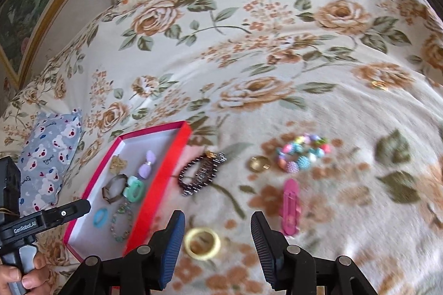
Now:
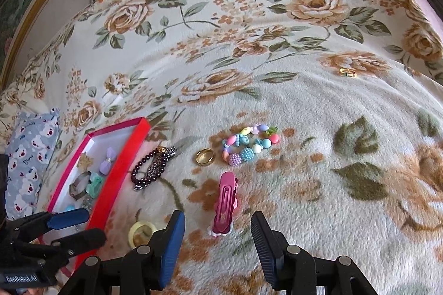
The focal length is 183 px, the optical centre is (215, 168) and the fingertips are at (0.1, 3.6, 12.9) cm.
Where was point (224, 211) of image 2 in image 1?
[290, 216]
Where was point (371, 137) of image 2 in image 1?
[404, 148]
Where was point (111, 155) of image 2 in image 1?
[151, 159]
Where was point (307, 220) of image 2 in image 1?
[360, 221]
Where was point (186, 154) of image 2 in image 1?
[238, 160]
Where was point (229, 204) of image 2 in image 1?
[293, 209]
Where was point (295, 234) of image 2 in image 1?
[352, 233]
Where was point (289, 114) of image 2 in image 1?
[335, 125]
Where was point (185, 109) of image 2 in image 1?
[228, 115]
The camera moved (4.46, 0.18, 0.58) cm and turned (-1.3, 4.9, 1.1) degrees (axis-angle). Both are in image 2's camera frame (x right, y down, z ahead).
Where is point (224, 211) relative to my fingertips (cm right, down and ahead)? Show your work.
In image 1: (290, 216)
Lens distortion: too large to triangulate
Depth by eye ≈ 14.2 cm
Right of the camera = (x - centre x) × depth / focal length = (224 - 215) × 14.2 / 183 = 0.7 cm
Down from the camera = (y - centre y) × depth / focal length = (211 - 168) × 14.2 / 183 = 3.3 cm
From the fingertips = (right, down, depth) - fingertips = (0.7, 3.3, 14.2) - (0.1, 3.6, 12.9) = (0.6, -0.3, 1.3) cm
Between the fingers? maybe
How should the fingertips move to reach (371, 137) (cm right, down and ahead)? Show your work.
In image 1: (404, 148)
Lens distortion: too large to triangulate
Depth by eye ≈ 12.8 cm
Right of the camera ≈ 15.1 cm
Down from the camera ≈ -3.0 cm
From the fingertips = (right, down, depth) - fingertips = (15.1, -3.0, 12.8) - (0.1, 3.6, 12.9) = (15.0, -6.6, -0.1) cm
Between the fingers? no
